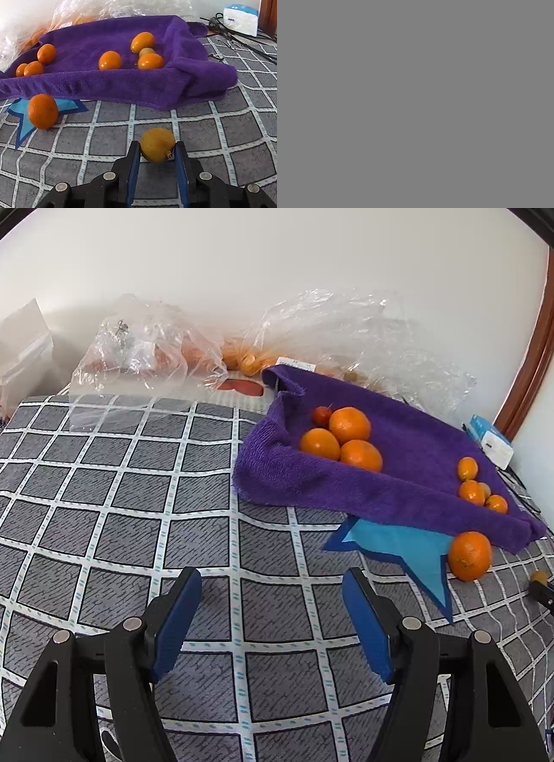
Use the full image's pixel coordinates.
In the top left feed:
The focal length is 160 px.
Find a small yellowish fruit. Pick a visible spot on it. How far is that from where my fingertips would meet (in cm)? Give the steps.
Where the fingertips would meet: pixel (158, 149), depth: about 12.9 cm
Small yellowish fruit: pixel (157, 144), depth: about 10.3 cm
Ahead = object depth - fingertip depth = 10.3 - 12.9 = -2.6 cm
Right of the fingertips: about -0.1 cm
Down from the fingertips: about -1.1 cm
Total distance = sqrt(ahead^2 + right^2 + down^2) = sqrt((-2.6)^2 + (-0.1)^2 + (-1.1)^2) = 2.8 cm
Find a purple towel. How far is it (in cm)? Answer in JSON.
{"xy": [91, 84], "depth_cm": 16.7}
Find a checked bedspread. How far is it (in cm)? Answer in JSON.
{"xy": [206, 115], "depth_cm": 15.6}
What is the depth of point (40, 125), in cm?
14.0
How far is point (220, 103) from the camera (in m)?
0.17
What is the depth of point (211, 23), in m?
0.36
